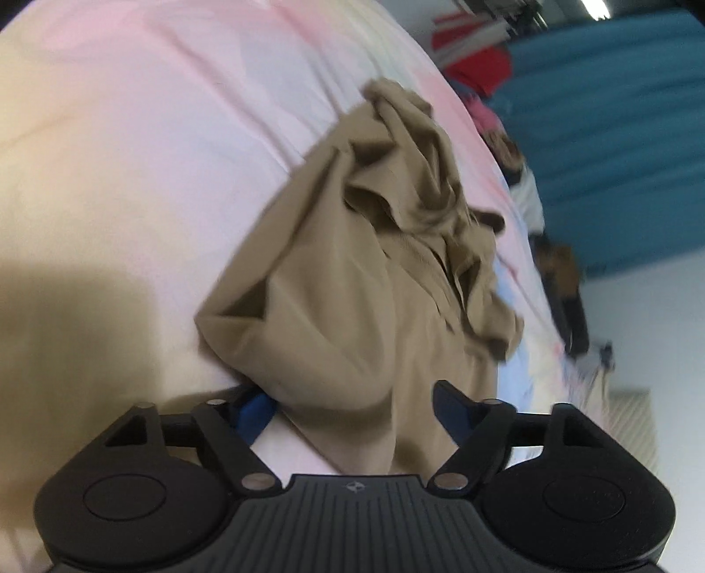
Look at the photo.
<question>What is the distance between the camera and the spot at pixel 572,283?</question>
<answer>1757 mm</answer>
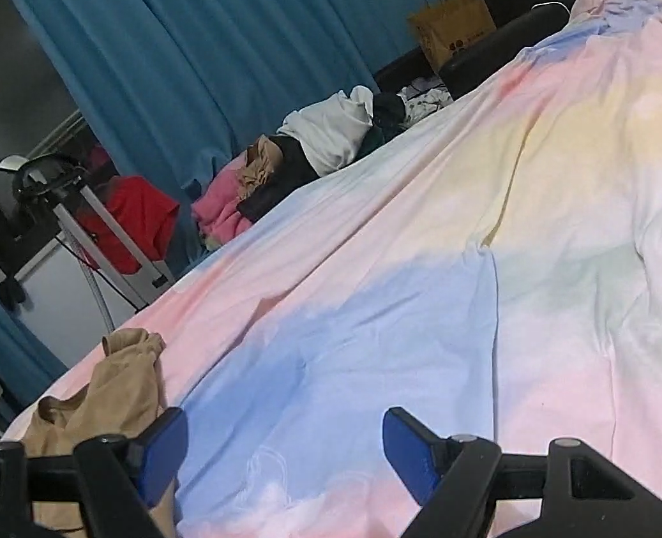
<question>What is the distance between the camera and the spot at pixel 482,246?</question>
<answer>429 mm</answer>
